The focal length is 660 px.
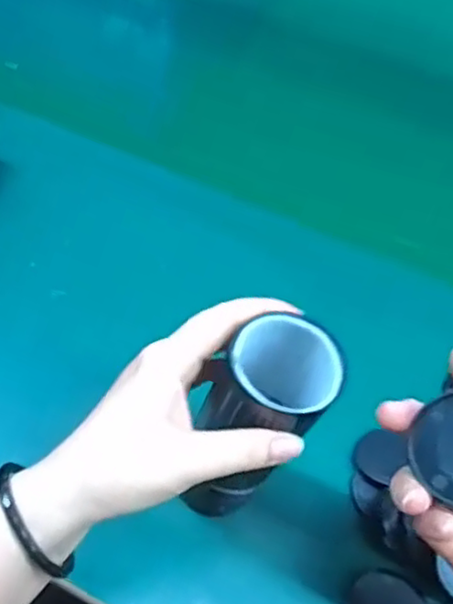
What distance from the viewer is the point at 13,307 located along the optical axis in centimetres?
49.7

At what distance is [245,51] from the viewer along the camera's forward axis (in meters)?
2.016

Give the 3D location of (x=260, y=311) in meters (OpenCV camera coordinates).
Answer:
(0.014, 0.006, 0.325)

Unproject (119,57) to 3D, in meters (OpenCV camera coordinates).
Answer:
(-0.315, -0.675, 1.918)

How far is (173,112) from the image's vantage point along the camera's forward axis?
2021 millimetres

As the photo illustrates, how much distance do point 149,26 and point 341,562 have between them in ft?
5.932

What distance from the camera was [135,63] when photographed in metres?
1.936

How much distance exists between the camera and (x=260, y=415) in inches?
12.16

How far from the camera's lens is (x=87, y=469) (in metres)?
0.289

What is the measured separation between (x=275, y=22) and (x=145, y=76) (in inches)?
14.81

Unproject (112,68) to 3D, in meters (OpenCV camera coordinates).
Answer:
(-0.341, -0.655, 1.941)

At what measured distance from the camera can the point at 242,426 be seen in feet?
1.021

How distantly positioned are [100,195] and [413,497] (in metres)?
0.436

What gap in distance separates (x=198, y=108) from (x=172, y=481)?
184.0 centimetres

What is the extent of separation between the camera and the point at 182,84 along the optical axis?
198.6 centimetres

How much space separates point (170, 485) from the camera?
0.954ft

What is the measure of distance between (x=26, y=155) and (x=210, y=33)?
1.535m
